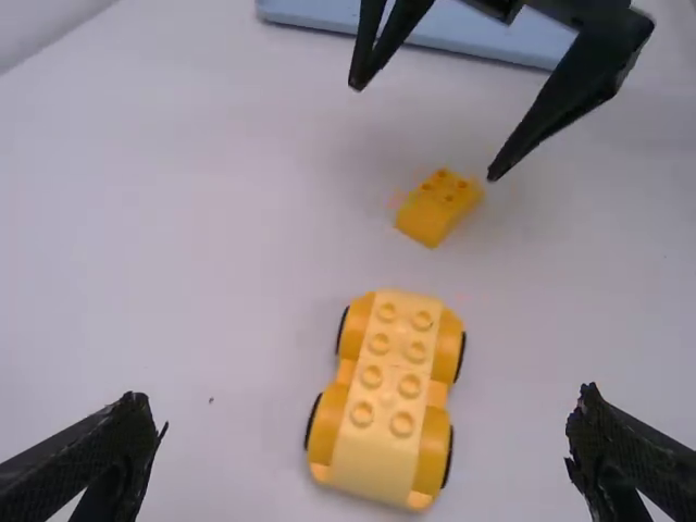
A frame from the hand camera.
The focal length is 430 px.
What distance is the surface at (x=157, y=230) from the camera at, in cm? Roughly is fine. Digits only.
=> 28
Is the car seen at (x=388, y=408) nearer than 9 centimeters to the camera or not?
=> No
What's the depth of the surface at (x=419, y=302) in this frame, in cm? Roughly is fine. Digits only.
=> 20
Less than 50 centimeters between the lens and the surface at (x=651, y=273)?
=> Yes
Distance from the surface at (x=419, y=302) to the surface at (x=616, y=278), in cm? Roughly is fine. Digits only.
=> 14
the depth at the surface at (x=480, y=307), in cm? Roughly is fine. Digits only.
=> 24
